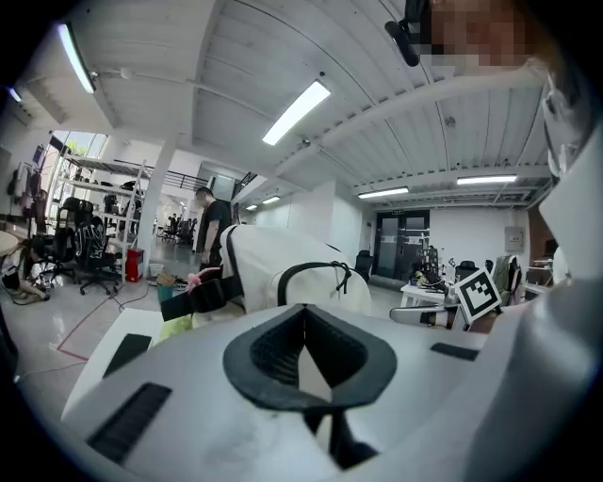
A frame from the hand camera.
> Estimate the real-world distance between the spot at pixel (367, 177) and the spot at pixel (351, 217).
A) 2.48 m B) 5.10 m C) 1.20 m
C
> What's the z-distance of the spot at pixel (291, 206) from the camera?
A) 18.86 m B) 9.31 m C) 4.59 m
C
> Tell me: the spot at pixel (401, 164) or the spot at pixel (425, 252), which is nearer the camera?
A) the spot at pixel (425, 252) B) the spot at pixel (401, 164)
A
